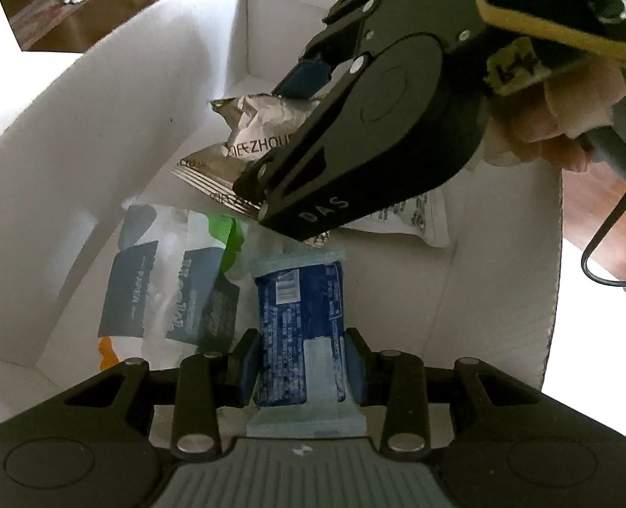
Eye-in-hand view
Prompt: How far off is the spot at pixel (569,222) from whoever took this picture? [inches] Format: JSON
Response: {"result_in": 51.5}

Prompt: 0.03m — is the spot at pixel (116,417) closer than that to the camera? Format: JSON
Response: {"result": false}

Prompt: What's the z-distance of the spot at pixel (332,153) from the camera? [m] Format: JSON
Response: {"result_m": 0.085}

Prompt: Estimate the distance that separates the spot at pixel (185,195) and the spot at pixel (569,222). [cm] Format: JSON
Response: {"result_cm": 165.6}

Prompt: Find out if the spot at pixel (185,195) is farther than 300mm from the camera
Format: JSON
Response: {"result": false}

